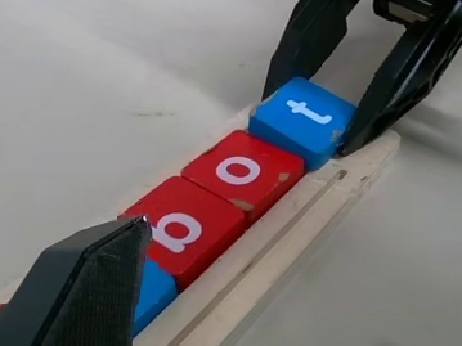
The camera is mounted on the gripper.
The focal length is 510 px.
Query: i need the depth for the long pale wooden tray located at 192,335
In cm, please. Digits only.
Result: 13.6
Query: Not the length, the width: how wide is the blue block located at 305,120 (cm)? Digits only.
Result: 3.2
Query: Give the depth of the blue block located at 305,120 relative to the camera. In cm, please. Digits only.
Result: 18.6
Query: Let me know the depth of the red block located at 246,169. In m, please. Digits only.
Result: 0.174
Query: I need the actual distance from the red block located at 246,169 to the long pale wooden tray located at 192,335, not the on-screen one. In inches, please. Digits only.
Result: 2.4
